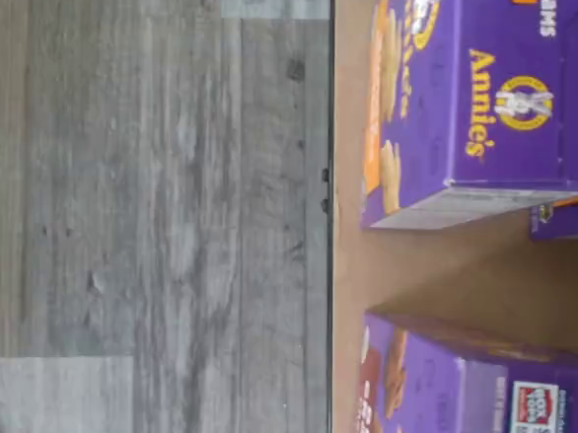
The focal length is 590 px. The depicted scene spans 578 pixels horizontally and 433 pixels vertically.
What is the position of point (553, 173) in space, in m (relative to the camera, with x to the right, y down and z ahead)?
(0.075, -0.012, 0.168)

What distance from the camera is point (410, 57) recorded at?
0.738 feet

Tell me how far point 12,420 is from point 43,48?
0.267 meters

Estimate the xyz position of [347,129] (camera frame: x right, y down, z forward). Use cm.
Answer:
(3.7, -5.5, 37.5)

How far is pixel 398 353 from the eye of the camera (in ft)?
0.801

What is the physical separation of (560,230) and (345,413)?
6.47 inches

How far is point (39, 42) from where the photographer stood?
44.7 cm

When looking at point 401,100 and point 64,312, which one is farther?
point 64,312

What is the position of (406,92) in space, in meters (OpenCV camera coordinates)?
(0.045, -0.048, 0.229)

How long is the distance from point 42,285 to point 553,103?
1.219 ft

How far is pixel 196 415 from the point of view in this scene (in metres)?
0.425

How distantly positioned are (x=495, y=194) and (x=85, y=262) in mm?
328

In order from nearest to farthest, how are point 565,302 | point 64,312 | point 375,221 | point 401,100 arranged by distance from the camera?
point 401,100
point 375,221
point 565,302
point 64,312

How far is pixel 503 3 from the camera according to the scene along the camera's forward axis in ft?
0.570

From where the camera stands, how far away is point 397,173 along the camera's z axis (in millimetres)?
243

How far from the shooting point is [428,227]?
1.099 feet

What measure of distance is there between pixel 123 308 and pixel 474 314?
9.56 inches

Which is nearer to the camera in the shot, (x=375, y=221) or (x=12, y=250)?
(x=375, y=221)

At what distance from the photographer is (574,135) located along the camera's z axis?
0.557ft

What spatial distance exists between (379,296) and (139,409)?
0.193 m

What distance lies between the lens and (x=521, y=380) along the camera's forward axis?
163 millimetres

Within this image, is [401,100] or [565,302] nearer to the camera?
[401,100]

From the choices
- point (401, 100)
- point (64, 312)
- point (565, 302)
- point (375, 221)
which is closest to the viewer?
point (401, 100)
